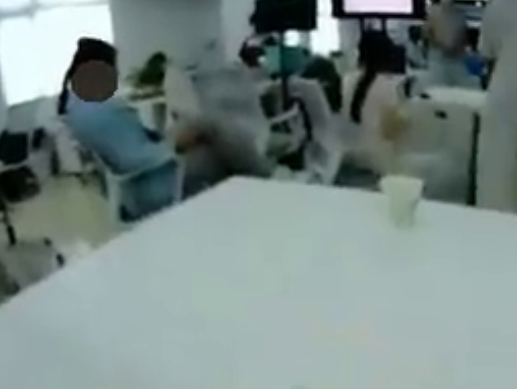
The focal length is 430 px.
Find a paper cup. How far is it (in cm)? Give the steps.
Position in the image: (401, 190)
Endpoints: (401, 176), (401, 227)
Size in pixels = 227 − 176 = 51 px
Physical size ≈ 9.0 cm
Distance = focal length × physical size ÷ size in pixels = 430 × 9.0 ÷ 51 = 75.9 cm
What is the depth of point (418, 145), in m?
2.375
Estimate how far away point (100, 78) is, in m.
1.549
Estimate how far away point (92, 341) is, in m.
0.502
